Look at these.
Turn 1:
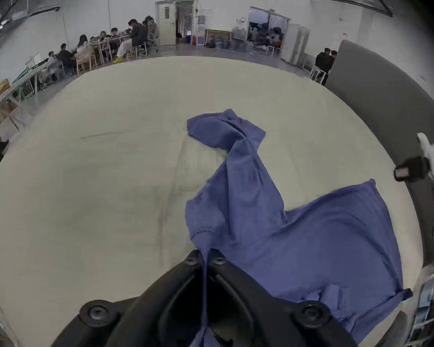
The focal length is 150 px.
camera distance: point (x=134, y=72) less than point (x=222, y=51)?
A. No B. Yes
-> B
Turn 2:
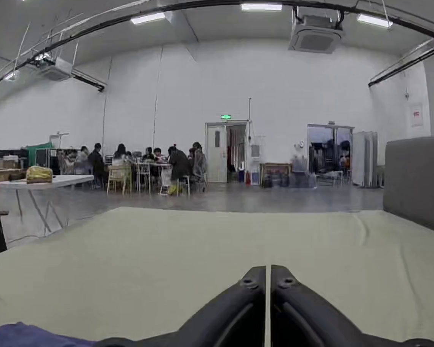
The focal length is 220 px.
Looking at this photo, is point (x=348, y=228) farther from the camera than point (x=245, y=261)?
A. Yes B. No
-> A
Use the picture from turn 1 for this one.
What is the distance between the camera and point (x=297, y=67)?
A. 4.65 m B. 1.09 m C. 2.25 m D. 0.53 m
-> A
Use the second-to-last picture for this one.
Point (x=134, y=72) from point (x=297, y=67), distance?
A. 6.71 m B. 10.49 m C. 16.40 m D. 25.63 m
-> A
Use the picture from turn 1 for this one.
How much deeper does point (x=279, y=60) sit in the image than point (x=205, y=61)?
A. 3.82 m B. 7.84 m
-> A
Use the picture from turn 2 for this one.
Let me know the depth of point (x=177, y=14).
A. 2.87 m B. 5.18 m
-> B
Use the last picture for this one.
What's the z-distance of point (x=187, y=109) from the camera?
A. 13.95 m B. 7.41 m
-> B
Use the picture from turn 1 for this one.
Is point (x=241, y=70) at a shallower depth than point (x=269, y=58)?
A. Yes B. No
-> A
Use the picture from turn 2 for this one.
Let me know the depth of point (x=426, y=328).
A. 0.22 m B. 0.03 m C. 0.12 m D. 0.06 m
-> A
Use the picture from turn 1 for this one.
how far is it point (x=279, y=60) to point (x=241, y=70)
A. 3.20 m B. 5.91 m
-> B
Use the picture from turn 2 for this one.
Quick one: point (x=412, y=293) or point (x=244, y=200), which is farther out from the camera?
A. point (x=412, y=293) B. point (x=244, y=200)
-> B
